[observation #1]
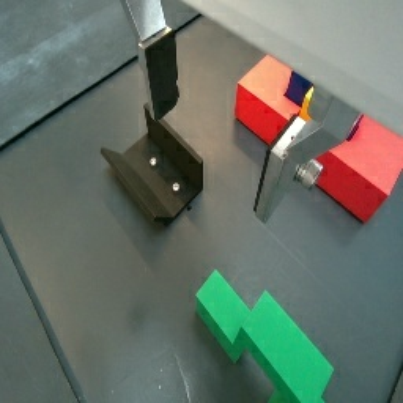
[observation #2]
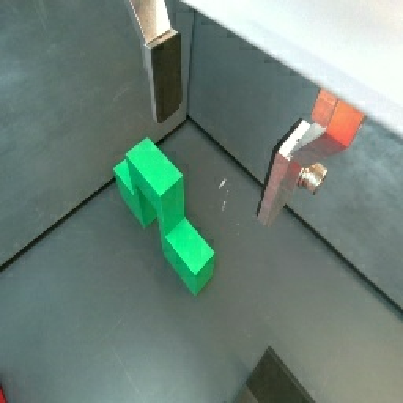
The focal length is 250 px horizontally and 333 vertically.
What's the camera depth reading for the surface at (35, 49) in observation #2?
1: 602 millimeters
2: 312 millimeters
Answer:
2
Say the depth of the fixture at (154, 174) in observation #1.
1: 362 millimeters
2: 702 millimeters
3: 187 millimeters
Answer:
1
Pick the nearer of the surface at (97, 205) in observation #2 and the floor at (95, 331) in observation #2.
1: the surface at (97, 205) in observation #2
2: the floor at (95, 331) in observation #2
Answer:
2
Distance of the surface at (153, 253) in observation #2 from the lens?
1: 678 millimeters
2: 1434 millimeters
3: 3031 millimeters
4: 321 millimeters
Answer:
4
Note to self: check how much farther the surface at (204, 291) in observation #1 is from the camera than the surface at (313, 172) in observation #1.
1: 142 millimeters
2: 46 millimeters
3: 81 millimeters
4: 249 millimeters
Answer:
1
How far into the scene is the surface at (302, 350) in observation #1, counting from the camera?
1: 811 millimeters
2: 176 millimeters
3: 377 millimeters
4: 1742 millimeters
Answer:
2
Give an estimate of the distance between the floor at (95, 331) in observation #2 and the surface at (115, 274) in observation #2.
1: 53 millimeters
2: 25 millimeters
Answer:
1
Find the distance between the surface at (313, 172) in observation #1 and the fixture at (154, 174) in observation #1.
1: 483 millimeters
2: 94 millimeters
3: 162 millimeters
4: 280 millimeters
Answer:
4
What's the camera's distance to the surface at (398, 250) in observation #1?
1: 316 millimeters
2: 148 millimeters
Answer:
1
